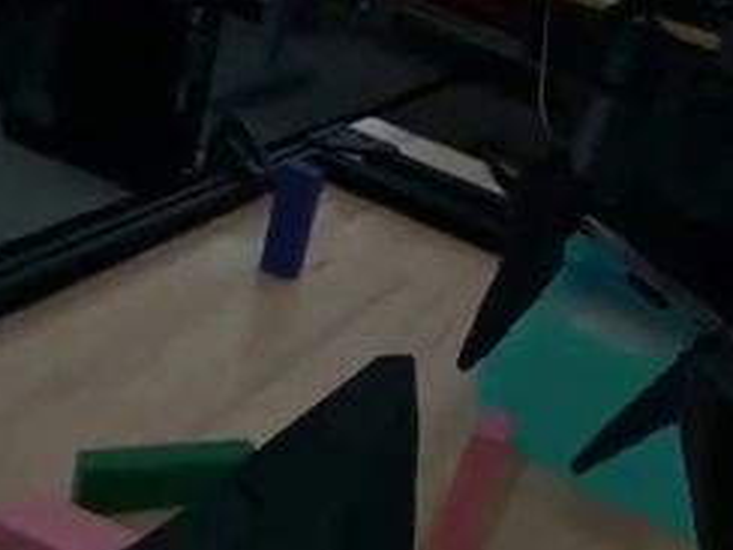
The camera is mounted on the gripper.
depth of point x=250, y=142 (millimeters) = 754
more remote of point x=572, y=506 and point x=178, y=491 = point x=572, y=506
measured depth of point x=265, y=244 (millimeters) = 641
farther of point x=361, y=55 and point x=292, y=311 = point x=361, y=55
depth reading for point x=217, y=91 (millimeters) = 3229
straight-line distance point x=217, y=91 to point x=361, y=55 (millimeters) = 979
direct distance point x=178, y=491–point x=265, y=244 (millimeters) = 235
